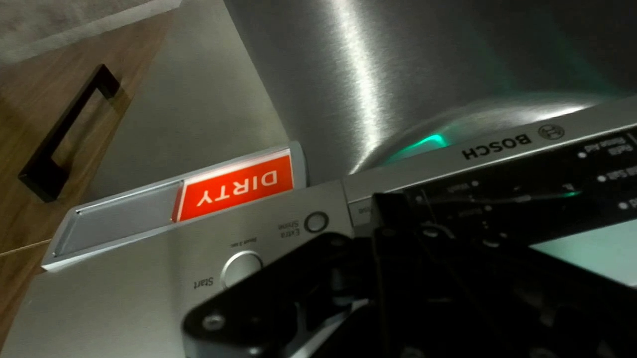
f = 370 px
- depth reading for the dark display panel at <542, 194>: 16.9 centimeters
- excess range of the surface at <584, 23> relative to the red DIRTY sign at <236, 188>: 4.3 centimeters
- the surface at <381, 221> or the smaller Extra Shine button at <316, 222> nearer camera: The surface at <381, 221>
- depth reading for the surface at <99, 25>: 78.9 centimeters
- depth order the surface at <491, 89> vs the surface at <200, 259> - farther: The surface at <491, 89>
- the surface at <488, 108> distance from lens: 23.9 centimeters
